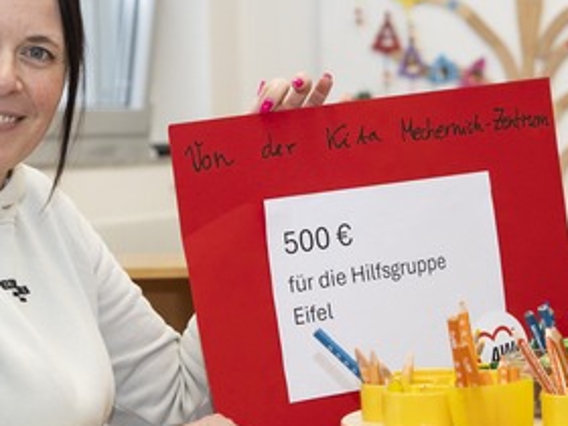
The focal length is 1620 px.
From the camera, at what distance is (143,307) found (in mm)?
2047

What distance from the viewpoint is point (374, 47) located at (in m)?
4.47

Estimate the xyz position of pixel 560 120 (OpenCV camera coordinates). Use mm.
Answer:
(746, -249, 4328)

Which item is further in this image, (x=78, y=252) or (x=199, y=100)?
(x=199, y=100)

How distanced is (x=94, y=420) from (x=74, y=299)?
0.17 metres

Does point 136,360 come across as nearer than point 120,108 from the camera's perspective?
Yes

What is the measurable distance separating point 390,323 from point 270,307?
15 centimetres

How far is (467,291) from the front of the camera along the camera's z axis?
1925 mm

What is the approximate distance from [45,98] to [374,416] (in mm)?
536

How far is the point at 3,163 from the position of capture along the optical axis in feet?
5.90

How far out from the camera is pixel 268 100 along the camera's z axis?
6.07 ft

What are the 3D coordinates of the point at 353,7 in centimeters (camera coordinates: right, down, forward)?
(19, -57, 449)

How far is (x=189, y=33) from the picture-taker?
177 inches

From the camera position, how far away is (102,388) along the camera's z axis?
179 centimetres

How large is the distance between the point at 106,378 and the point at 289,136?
341 millimetres

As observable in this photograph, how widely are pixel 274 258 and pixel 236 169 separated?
110 millimetres

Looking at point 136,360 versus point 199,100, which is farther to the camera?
point 199,100

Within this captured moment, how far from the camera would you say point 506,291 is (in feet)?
6.36

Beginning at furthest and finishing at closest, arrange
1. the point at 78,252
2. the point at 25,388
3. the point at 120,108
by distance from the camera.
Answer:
the point at 120,108
the point at 78,252
the point at 25,388

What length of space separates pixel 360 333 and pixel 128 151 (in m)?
2.54

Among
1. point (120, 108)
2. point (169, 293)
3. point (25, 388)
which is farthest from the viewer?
point (120, 108)

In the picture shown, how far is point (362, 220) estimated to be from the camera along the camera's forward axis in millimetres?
1881

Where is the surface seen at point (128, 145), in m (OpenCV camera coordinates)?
(-0.42, -0.18, 4.37)
